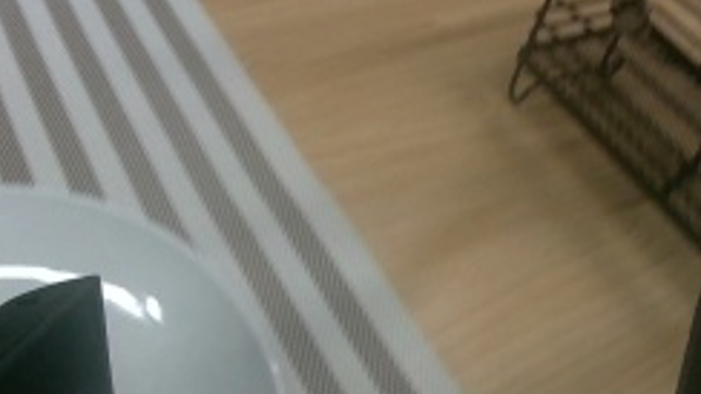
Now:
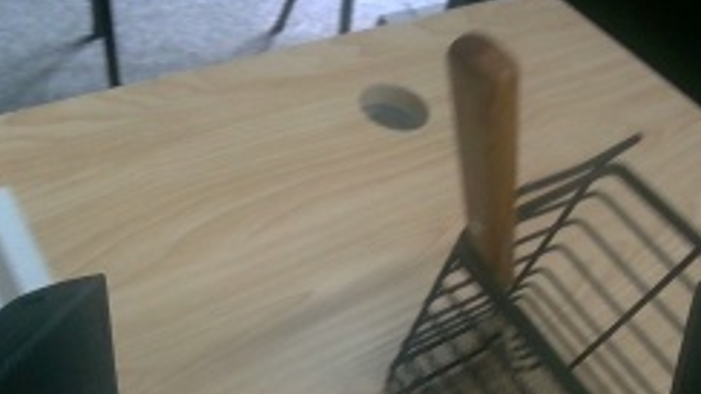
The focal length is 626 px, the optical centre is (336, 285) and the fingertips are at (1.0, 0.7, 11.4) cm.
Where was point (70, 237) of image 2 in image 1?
out of view
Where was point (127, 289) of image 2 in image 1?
[262, 4]
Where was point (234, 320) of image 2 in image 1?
[361, 35]
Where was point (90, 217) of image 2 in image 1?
out of view
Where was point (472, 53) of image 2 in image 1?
out of view
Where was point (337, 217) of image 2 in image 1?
out of view
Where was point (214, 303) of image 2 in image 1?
[342, 21]
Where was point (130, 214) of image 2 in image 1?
out of view
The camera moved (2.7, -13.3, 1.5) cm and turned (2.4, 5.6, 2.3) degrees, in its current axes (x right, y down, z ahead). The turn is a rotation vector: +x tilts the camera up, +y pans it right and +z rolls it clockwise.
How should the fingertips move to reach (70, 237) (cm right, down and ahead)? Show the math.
Same point in image 1: out of view, so can't triangulate
Estimated depth ≈ 32.5 cm
Right of the camera = (x − centre x) × depth / focal length = (70 − 336) × 32.5 / 626 = -13.8 cm
Down from the camera = (y − centre y) × depth / focal length = (237 − 285) × 32.5 / 626 = -2.5 cm
From the fingertips = (right, down, depth) − fingertips = (-13.8, -2.5, 32.5) − (1.0, 0.7, 11.4) = (-14.8, -3.2, 21.1) cm
Between the fingers? no
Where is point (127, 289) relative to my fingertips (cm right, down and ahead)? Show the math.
Same point in image 1: (262, 4)
Lens distortion: small
Corrected for the turn = (262, 4) rotated by (-2.4, -5.6, -2.3) degrees = (190, 35)
Shift in y = 35 − 289 = -254 px
Pixels from centre = 35 − 285 = -250 px
Depth = (focal length × move down − pixels from centre × move ahead) / shift = (626 × (-13.3) − (-250) × 1.5) / (-254) = (-8325.8 − (-375)) / (-254) = -7950.8 / (-254) = 31.3 cm
Right of the camera = (x − centre x) × depth / focal length = (127 − 336) × 31.3 / 626 = -10.4 cm
Down from the camera = (y − centre y) × depth / focal length = (289 − 285) × 31.3 / 626 = 0.2 cm
From the fingertips = (right, down, depth) − fingertips = (-10.4, 0.2, 31.3) − (1.0, 0.7, 11.4) = (-11.4, -0.5, 19.9) cm
Between the fingers? no
